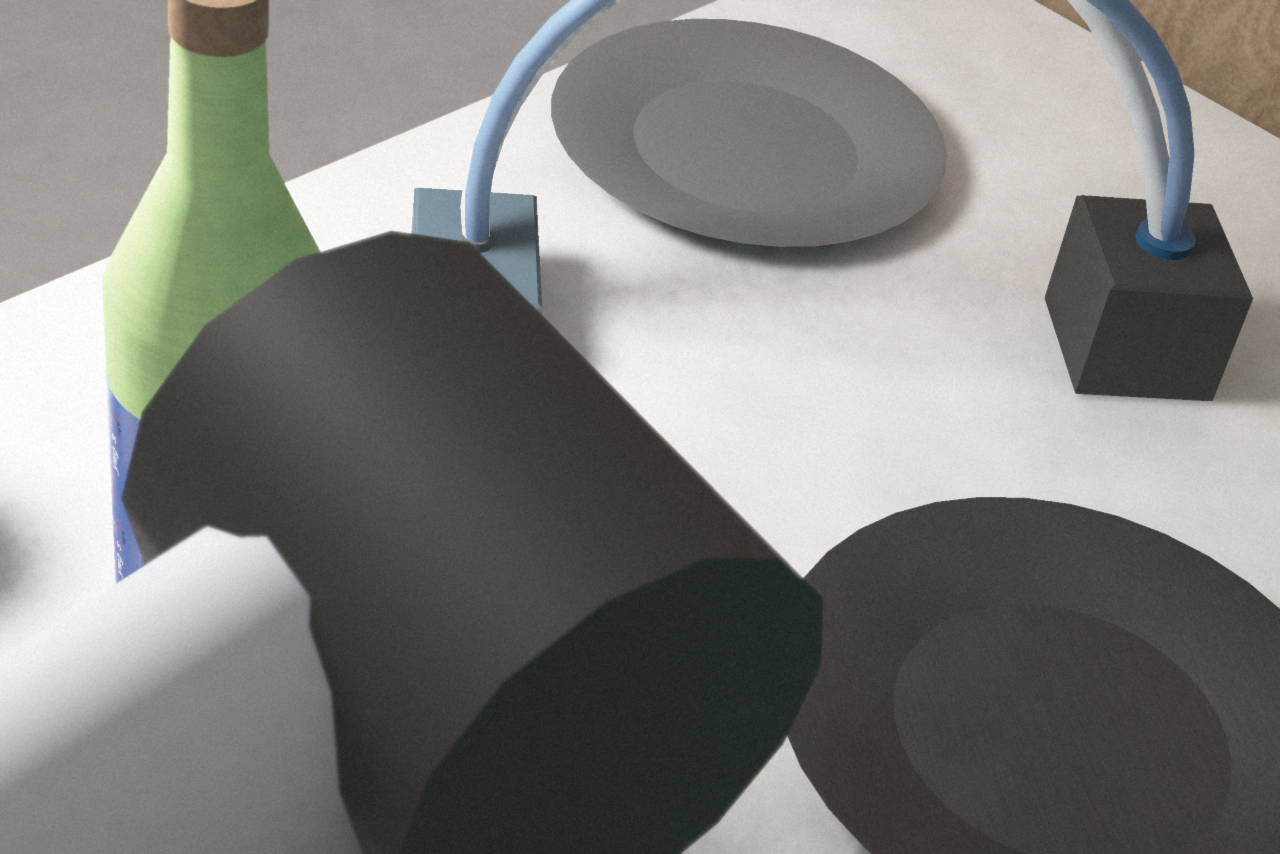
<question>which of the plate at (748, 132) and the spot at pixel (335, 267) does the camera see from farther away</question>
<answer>the plate at (748, 132)</answer>
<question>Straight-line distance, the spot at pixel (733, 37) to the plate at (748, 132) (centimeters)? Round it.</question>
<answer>approximately 8 centimetres</answer>
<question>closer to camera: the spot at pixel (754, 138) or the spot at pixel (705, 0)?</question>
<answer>the spot at pixel (754, 138)</answer>
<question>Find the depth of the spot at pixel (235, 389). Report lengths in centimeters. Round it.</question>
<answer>approximately 40 centimetres</answer>
